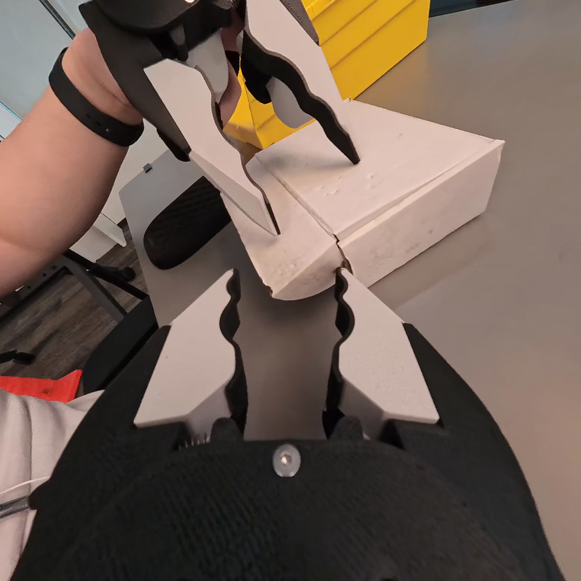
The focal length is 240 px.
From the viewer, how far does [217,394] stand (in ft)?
0.221

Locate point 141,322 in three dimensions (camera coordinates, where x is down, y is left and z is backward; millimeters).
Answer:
(60, 281, -459)

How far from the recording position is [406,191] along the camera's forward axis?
13.7cm

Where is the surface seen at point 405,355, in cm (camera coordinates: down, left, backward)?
(2.1, -3.7, -7.9)

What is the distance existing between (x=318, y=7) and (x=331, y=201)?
487 millimetres

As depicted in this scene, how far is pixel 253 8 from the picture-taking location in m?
0.127

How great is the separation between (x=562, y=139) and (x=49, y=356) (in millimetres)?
2585

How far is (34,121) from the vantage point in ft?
0.646

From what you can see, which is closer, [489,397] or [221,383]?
[221,383]

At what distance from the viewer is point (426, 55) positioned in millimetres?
320

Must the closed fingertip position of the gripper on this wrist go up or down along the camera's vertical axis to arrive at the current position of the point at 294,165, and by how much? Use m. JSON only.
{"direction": "up", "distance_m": 0.087}

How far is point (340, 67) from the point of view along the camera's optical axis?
11.83 inches

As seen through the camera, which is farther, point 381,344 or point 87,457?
point 381,344

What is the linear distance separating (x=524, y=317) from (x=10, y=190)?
0.390 meters

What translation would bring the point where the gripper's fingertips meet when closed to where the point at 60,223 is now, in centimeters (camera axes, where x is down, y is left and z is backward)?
(-5.2, 22.3, -8.5)

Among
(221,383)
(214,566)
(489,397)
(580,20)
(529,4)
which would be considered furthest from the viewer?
(529,4)

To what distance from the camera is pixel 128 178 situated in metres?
2.346

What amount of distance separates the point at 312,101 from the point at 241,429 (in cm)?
21.1

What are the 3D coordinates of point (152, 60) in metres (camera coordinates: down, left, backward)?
(-0.114, 0.068, -0.120)

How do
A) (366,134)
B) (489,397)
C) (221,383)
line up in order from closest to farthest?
(221,383), (489,397), (366,134)

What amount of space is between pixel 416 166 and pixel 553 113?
156mm

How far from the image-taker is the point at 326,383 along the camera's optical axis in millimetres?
157

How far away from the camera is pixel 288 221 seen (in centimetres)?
16.4

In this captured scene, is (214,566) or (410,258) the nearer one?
(214,566)

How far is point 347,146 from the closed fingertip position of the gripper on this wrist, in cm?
8.9

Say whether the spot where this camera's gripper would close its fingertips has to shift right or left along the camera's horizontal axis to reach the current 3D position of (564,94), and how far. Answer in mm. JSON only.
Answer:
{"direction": "right", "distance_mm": 224}

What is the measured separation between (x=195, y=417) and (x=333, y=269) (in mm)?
112
